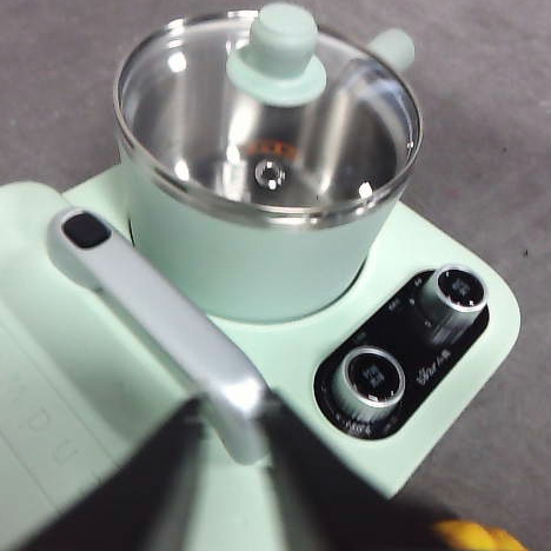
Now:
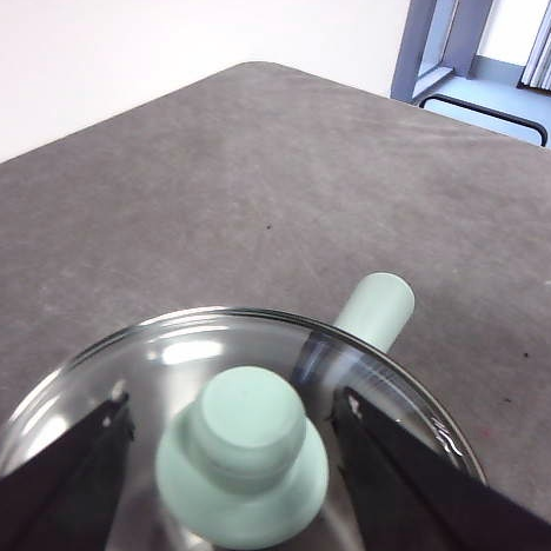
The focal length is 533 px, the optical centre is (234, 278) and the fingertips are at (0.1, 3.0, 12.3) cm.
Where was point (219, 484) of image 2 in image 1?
[263, 72]
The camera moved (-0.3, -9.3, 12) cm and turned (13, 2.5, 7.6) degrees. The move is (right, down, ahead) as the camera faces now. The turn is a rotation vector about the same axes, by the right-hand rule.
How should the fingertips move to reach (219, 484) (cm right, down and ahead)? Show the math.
Same point in image 1: (263, 72)
Lens distortion: small
With the camera's turn undone = (263, 72) rotated by (-13, -2.5, -7.6) degrees = (221, 201)
Shift in y = 201 − 484 = -283 px
Pixels from centre = 201 − 278 = -77 px
Depth = (focal length × move down − pixels from centre × move ahead) / shift = (533 × (-9.3) − (-77) × 12) / (-283) = (-4956.9 − (-924)) / (-283) = -4032.9 / (-283) = 14.3 cm
Right of the camera = (x − centre x) × depth / focal length = (219 − 234) × 14.3 / 533 = -0.4 cm
Down from the camera = (y − centre y) × depth / focal length = (484 − 278) × 14.3 / 533 = 5.5 cm
From the fingertips = (right, down, depth) − fingertips = (-0.4, 5.5, 14.3) − (0.1, 3.0, 12.3) = (-0.5, 2.5, 2.0) cm
Between the fingers? no
